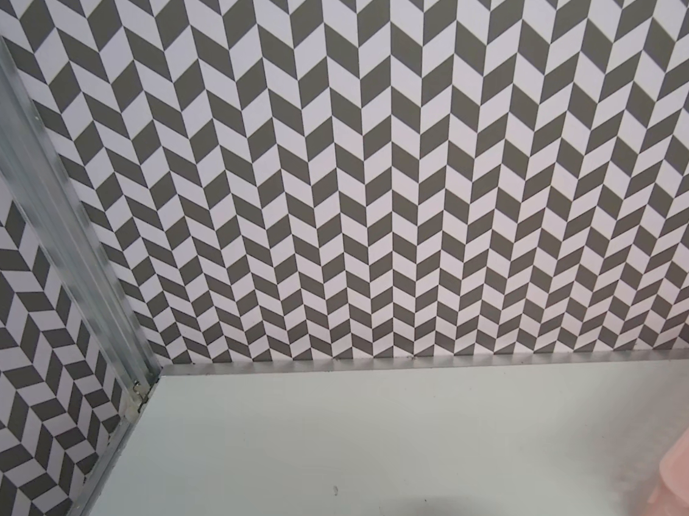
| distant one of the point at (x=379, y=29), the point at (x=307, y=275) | point at (x=307, y=275) |
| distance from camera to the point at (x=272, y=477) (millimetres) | 356 |
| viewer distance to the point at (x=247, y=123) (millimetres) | 379 |
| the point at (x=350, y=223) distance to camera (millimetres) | 418 |
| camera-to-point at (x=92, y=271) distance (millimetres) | 428 |
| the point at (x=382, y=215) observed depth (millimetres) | 412 |
